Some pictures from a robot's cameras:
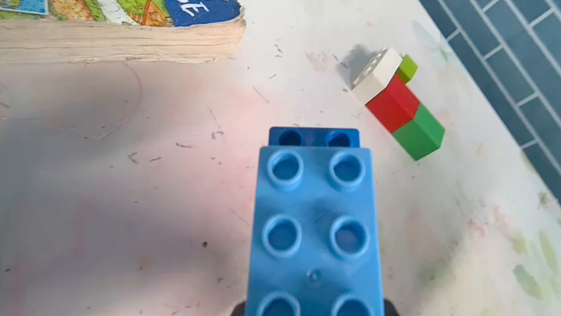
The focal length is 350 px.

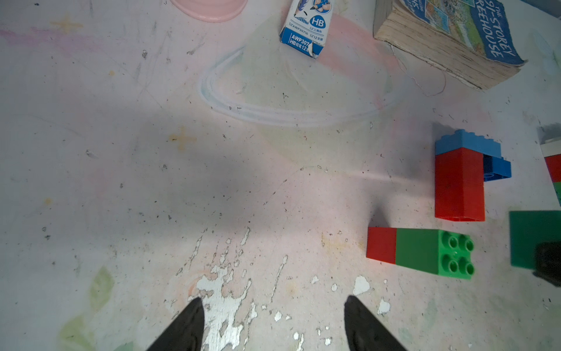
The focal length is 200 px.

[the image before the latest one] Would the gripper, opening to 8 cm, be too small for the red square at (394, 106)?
no

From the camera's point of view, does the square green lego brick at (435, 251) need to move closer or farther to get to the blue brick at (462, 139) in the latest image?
farther

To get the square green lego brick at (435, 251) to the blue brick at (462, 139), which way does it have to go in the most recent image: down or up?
up

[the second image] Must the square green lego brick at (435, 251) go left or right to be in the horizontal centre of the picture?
left

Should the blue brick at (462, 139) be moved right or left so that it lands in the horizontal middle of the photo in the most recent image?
left

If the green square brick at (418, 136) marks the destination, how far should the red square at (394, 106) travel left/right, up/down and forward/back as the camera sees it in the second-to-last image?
2.5 cm right; 2.7 cm down; 0.4 cm forward

